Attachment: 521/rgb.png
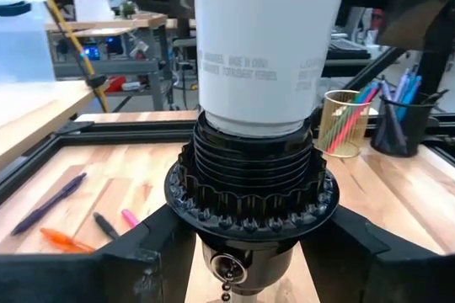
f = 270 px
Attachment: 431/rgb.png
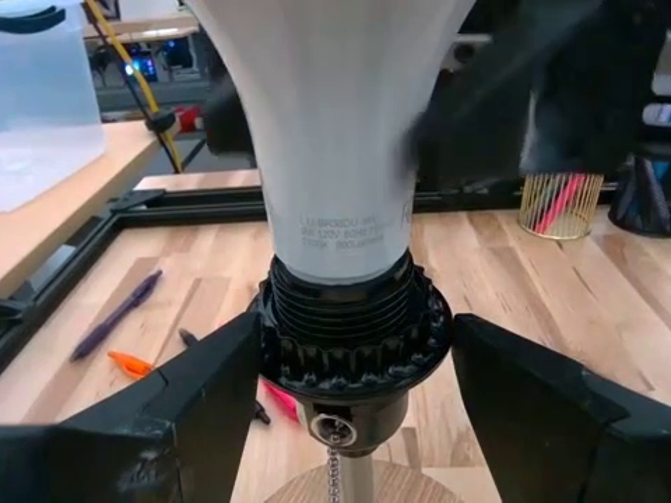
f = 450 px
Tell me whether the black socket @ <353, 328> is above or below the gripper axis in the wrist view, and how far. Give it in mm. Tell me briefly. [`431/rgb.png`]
9mm up relative to the gripper axis.
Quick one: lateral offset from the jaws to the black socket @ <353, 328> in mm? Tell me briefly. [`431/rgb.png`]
It comes to 4mm to the left.
